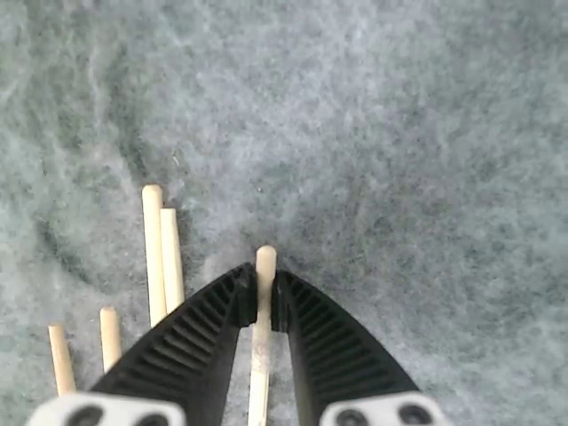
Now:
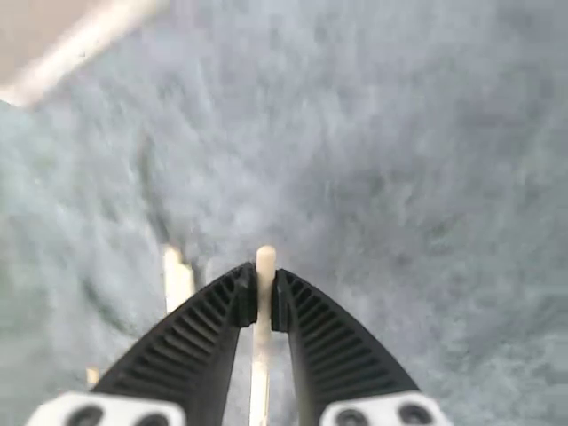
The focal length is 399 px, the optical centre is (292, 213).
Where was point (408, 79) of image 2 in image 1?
out of view
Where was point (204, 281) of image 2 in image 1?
[190, 227]
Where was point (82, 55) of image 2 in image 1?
out of view
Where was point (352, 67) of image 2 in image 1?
out of view
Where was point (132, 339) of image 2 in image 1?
[103, 293]
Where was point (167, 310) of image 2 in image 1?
[145, 260]
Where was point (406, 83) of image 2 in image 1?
out of view
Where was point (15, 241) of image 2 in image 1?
out of view
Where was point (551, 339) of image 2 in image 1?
out of view
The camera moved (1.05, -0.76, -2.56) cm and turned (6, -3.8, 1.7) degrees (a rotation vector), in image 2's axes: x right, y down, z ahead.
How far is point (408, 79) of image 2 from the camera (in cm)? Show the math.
In image 1: out of view, so can't triangulate
Depth ~ 14.0 cm
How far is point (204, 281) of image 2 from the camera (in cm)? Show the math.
In image 1: (190, 227)
Lens distortion: small
With the camera's turn undone = (190, 227) rotated by (-6, 3.8, -1.7) degrees = (218, 271)
Shift in x = 218 - 204 = 14 px
Pixels from centre = 218 - 292 = -74 px
Depth = (focal length * move right - pixels from centre * move ahead) / shift = (399 * 1.05 - (-74) * (-2.56)) / 14 = (418.95 - 189.44) / 14 = 229.51 / 14 = 16.4 cm
